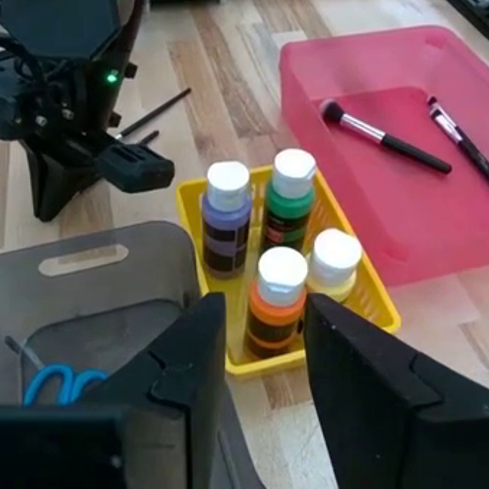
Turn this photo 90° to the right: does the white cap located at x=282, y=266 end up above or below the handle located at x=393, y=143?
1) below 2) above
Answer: 2
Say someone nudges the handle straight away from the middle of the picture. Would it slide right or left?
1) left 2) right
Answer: 2
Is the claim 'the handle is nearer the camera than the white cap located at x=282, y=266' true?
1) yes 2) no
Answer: 2
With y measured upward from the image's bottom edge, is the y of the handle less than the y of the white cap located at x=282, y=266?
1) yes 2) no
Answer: 2
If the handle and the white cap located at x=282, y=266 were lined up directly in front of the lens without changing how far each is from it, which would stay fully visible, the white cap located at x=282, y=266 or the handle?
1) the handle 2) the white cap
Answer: 2
